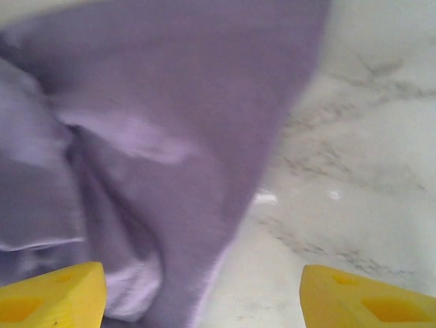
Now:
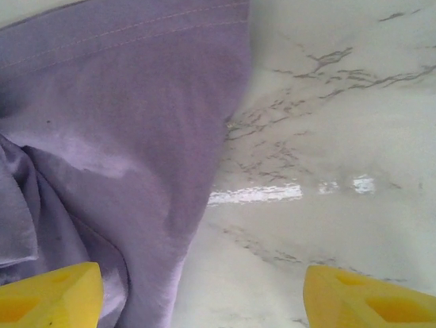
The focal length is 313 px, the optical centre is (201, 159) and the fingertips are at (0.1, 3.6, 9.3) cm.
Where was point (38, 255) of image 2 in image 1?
[85, 236]
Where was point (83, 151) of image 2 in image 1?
[142, 133]
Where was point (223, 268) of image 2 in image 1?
[253, 257]
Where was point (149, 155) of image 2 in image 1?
[213, 140]
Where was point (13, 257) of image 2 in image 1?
[61, 237]
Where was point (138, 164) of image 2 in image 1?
[201, 149]
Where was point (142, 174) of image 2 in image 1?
[202, 159]
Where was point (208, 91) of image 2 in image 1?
[275, 84]
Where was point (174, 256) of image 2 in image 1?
[221, 240]
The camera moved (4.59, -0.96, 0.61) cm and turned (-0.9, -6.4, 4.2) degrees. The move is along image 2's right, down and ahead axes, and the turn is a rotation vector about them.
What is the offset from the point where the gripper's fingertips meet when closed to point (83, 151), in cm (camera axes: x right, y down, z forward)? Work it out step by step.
In image 1: (142, 133)
Lens distortion: small
Without the rotation = (142, 133) rotated by (0.9, 6.4, -4.2) degrees = (176, 132)
Disparity in x = 176 - 83 = 93 px
Pixels from centre = 176 - 201 = -25 px
Depth = (focal length * move right - pixels from centre * move ahead) / disparity = (313 * 4.59 - (-25) * 0.61) / 93 = (1436.67 - (-15.25)) / 93 = 1451.92 / 93 = 15.6 cm
Right of the camera = (x - centre x) * depth / focal length = (83 - 201) * 15.6 / 313 = -5.9 cm
Down from the camera = (y - centre y) * depth / focal length = (151 - 159) * 15.6 / 313 = -0.4 cm
Offset = (right, down, depth) - fingertips = (-5.9, -0.4, 15.6) - (0.1, 3.6, 9.3) = (-6.0, -4.0, 6.3) cm
Between the fingers? no
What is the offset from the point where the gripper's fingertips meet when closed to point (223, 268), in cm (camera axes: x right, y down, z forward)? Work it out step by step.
In image 1: (253, 257)
Lens distortion: small
Without the rotation = (253, 257) rotated by (0.9, 6.4, -4.2) degrees = (296, 249)
Disparity in x = 296 - 223 = 73 px
Pixels from centre = 296 - 201 = 95 px
Depth = (focal length * move right - pixels from centre * move ahead) / disparity = (313 * 4.59 - 95 * 0.61) / 73 = (1436.67 - 57.95) / 73 = 1378.72 / 73 = 18.9 cm
Right of the camera = (x - centre x) * depth / focal length = (223 - 201) * 18.9 / 313 = 1.3 cm
Down from the camera = (y - centre y) * depth / focal length = (268 - 159) * 18.9 / 313 = 6.6 cm
Offset = (right, down, depth) - fingertips = (1.3, 6.6, 18.9) - (0.1, 3.6, 9.3) = (1.2, 3.0, 9.6) cm
Between the fingers? no
